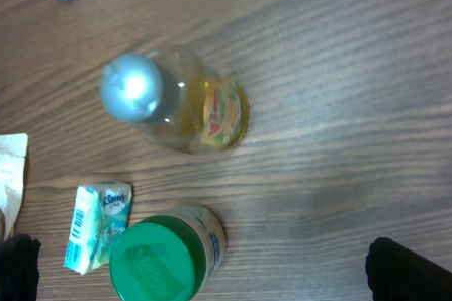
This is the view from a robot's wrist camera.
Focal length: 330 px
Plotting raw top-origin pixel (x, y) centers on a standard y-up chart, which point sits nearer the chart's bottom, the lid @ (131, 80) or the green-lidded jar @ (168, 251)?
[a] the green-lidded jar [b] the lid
[b]
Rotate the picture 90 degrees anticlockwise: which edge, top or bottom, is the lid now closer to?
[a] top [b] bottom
[b]
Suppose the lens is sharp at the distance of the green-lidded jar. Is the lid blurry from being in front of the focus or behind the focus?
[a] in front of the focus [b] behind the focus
[a]
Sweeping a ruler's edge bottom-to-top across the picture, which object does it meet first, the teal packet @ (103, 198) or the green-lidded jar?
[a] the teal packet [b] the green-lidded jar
[b]
